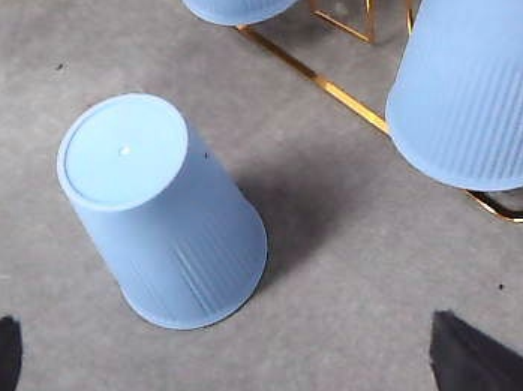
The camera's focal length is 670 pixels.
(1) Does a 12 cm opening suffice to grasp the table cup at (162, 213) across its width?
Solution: Yes.
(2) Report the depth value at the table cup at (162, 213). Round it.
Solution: 26 cm from the camera.
